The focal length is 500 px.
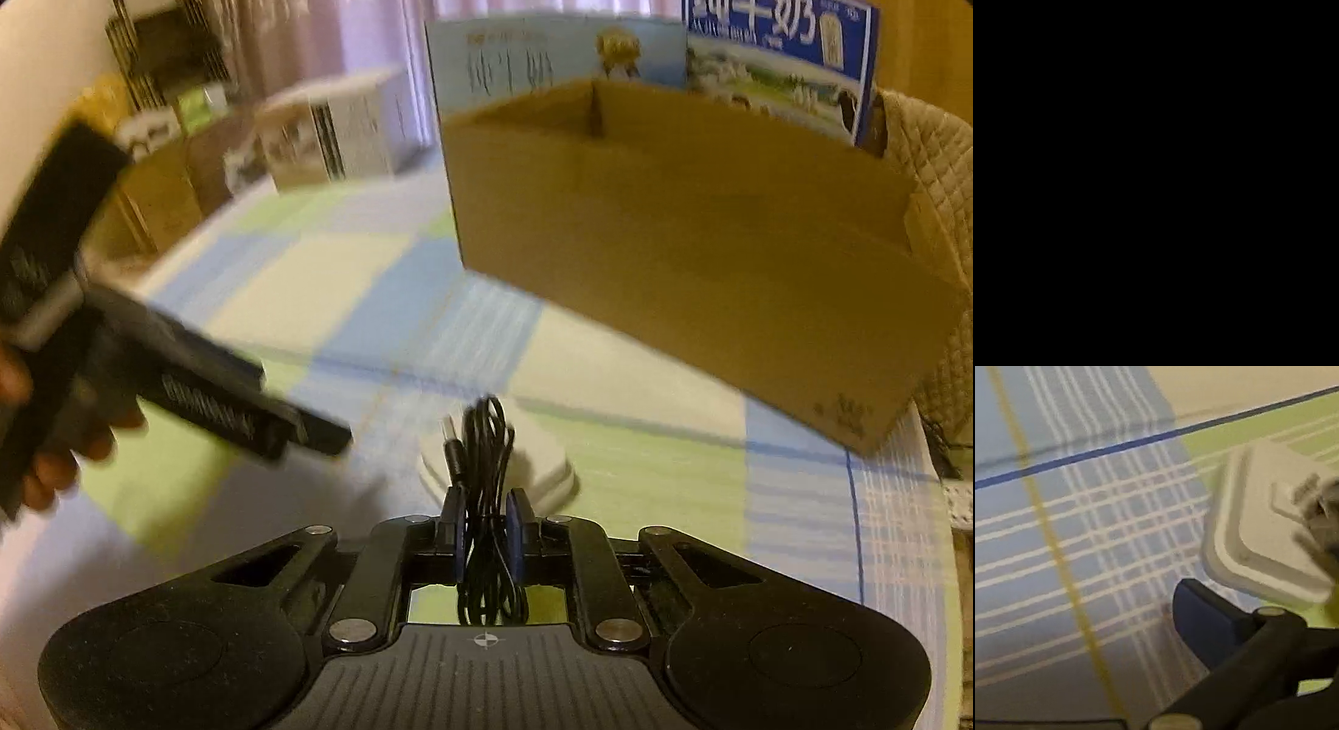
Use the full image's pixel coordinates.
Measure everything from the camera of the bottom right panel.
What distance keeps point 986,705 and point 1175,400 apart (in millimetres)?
161

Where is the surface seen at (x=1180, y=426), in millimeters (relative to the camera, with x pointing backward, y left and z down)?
(-231, -12, -56)

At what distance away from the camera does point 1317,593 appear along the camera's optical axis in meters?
0.207

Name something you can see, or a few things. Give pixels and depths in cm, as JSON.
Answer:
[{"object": "white square box", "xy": [1265, 536], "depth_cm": 20.0}]

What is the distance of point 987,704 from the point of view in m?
0.163

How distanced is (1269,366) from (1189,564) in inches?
5.23

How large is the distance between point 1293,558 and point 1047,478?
10.6cm

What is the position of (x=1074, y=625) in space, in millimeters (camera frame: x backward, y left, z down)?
(-184, 30, 29)

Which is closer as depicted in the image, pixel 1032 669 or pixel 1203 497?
pixel 1032 669

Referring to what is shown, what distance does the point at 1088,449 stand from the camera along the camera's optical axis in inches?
8.27

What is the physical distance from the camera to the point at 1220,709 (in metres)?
0.074

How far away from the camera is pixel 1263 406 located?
255 mm

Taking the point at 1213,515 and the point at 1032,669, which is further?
the point at 1213,515

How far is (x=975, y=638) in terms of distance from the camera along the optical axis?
0.555 ft

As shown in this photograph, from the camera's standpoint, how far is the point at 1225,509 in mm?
212

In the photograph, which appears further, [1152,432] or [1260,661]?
[1152,432]

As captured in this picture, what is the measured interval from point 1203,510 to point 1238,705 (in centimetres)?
15.0

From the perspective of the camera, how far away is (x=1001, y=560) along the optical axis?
182 millimetres
